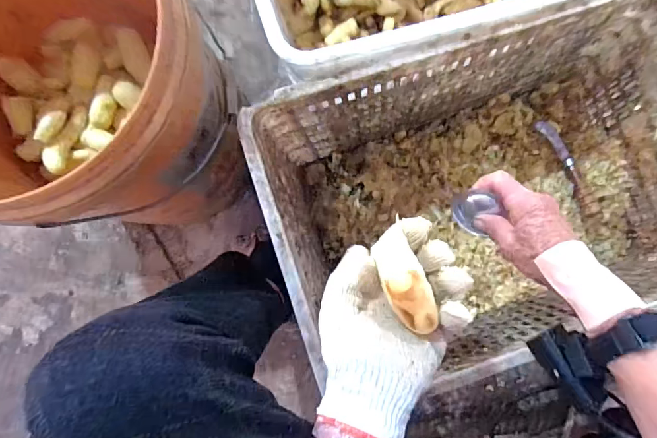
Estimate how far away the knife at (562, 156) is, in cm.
70.9
